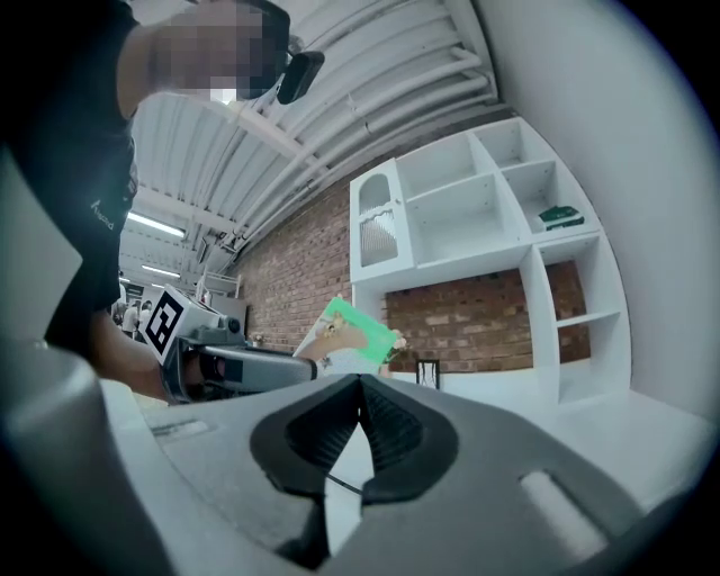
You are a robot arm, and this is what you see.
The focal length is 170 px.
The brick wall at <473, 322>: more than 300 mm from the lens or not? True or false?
true

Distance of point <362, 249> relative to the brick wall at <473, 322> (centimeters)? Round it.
Estimated: 64 cm.

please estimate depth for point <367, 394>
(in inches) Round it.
It's roughly 4 in from the lens.

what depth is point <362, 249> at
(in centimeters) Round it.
I'd say 79 cm.

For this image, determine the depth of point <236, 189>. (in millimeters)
Approximately 2007 mm.

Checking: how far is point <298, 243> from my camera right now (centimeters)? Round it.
I'd say 181 cm.

